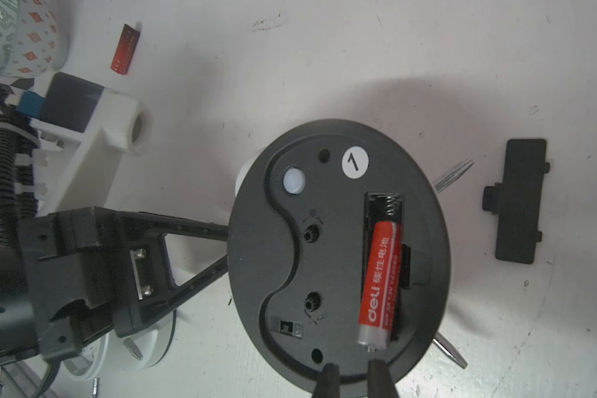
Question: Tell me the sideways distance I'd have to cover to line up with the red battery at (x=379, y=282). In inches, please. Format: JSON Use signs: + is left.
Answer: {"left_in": -0.7}

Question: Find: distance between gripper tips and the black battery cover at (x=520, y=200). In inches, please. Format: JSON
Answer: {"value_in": 4.6}

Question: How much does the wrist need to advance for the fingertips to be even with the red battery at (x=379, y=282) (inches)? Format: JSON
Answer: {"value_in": 1.1}

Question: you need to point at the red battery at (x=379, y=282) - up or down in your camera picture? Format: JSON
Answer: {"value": "up"}

